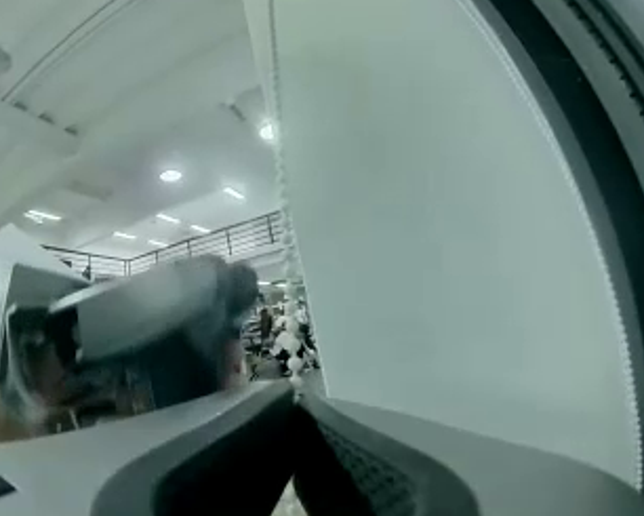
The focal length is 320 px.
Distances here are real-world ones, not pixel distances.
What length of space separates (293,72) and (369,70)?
3.14 inches

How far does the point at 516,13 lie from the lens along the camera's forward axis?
220mm

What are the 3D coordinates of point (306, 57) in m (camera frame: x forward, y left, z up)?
(0.296, 0.014, 0.209)

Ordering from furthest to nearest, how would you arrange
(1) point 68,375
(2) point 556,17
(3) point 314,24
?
1. (3) point 314,24
2. (2) point 556,17
3. (1) point 68,375

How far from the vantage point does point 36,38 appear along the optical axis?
1.070 meters

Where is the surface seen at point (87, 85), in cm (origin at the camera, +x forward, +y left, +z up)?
(152.3, 146.4, 107.7)

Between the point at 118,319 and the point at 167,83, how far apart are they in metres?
2.180

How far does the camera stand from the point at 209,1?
1288 millimetres

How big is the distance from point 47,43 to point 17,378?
6.665ft

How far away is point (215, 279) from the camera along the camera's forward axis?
13.7 centimetres

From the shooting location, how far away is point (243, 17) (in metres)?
1.452

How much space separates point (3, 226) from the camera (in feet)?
7.727

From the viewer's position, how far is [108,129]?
1.836 m

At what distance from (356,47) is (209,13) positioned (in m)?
1.662

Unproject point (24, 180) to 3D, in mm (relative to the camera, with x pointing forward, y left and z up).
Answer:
(2007, 2532, 635)

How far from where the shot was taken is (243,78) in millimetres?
1686

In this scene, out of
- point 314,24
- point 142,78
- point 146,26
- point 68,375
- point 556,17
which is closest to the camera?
point 68,375

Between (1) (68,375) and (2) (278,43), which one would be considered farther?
(2) (278,43)

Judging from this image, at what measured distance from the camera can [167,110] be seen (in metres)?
1.767

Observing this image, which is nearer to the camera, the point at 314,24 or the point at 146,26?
the point at 314,24

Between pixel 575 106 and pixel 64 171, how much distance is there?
2.875 meters

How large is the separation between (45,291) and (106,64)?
2.042m
